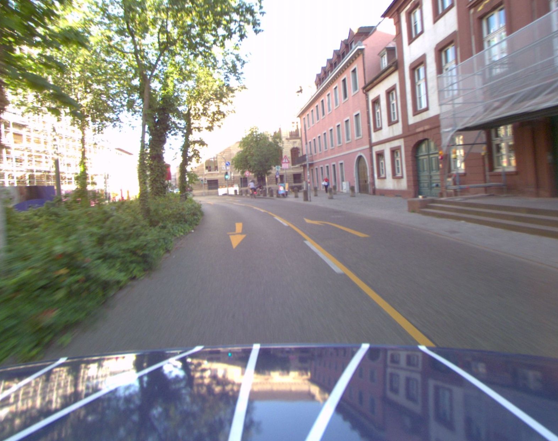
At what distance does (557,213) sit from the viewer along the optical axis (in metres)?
8.11

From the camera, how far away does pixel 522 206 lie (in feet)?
31.3

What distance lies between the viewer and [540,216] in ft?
26.5

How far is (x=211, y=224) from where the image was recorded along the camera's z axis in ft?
44.0

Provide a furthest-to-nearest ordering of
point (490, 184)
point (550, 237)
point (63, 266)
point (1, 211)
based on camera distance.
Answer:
point (490, 184)
point (550, 237)
point (1, 211)
point (63, 266)

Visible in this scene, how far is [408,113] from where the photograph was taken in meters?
17.8

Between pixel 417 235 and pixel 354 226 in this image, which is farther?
pixel 354 226

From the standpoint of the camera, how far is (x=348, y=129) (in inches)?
1110

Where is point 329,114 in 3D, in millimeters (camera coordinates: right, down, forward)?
(5154, -10971, 32726)

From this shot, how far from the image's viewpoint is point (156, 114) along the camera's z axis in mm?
13001

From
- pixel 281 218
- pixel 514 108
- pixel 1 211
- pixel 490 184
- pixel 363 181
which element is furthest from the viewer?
pixel 363 181

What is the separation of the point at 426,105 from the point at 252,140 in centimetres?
2667

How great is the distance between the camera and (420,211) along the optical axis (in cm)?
1251

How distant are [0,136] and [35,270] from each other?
30.7 meters

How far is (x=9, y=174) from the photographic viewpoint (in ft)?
90.3

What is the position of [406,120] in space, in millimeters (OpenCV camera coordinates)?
(7122, -5680, 18197)

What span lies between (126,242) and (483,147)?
12.1m

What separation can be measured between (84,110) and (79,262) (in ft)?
51.8

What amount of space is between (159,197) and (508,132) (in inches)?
528

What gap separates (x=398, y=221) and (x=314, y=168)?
2989 cm

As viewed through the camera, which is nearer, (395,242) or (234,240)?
(395,242)

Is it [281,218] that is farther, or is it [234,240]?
[281,218]

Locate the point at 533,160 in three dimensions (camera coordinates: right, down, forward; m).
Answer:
(7.72, -1.87, 10.24)
